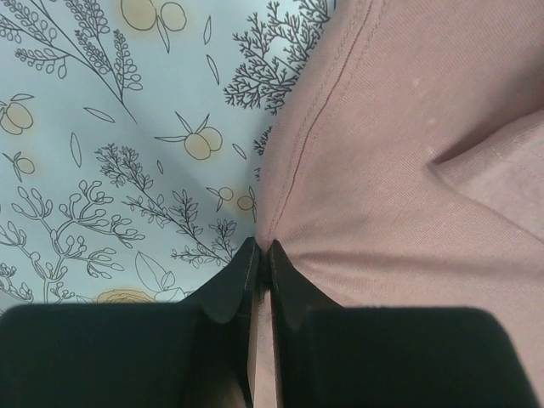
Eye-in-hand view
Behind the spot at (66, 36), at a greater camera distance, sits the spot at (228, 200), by 3.2 centimetres.
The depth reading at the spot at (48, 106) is 12.0 centimetres.
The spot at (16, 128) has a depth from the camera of 12.4 centimetres.
